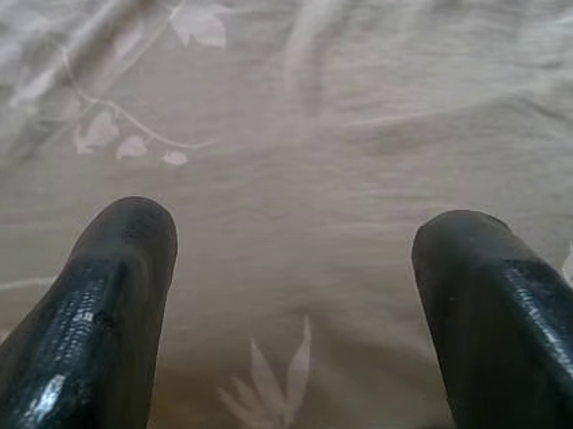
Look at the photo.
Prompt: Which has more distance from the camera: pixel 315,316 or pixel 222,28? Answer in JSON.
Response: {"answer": "pixel 222,28"}

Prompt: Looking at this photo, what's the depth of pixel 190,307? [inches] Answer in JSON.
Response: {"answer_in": 10.0}

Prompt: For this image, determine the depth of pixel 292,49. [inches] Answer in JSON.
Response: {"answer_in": 12.3}

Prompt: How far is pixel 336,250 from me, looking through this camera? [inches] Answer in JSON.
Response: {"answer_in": 10.6}

